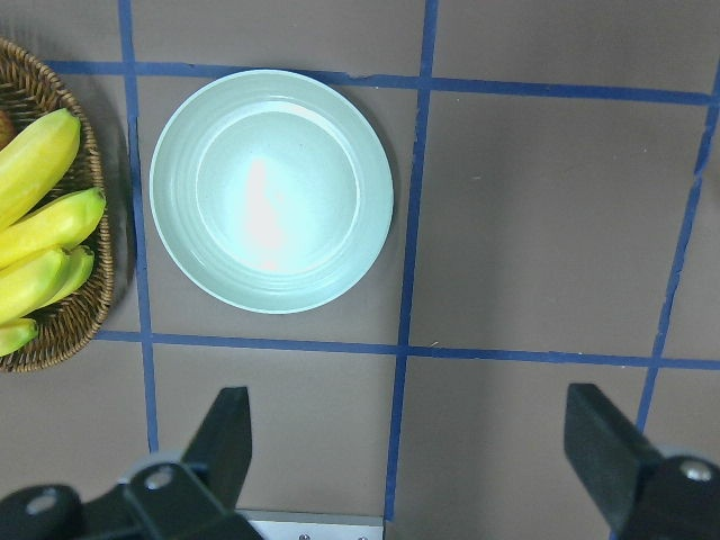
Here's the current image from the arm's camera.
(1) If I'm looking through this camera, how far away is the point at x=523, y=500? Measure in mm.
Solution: 538 mm.
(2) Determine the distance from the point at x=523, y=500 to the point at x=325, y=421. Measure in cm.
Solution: 22.1 cm.
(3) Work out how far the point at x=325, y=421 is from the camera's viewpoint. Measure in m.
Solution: 0.512 m.
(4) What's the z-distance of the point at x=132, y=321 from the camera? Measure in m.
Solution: 0.484 m.
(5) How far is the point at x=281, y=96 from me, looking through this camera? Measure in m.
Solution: 0.416 m.
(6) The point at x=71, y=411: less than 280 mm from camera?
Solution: No.
